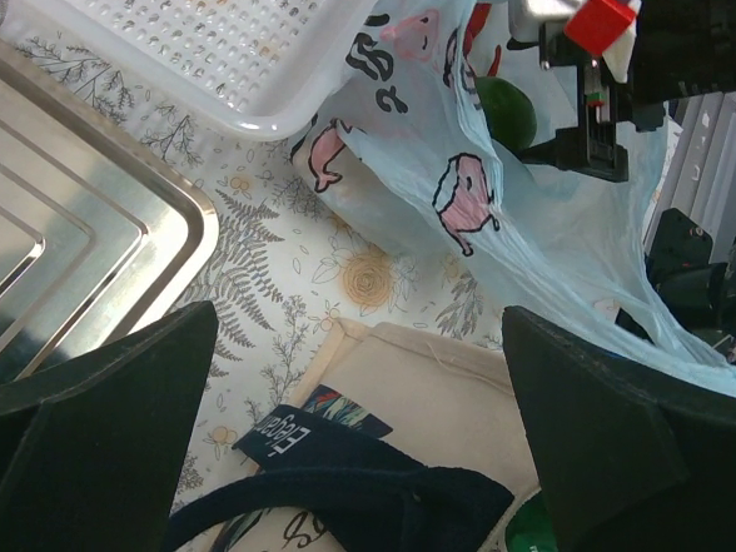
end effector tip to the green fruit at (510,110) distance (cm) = 26
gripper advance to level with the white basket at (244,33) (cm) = 30
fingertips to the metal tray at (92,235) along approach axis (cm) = 13
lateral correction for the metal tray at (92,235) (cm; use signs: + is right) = -18
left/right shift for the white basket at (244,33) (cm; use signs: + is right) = -9
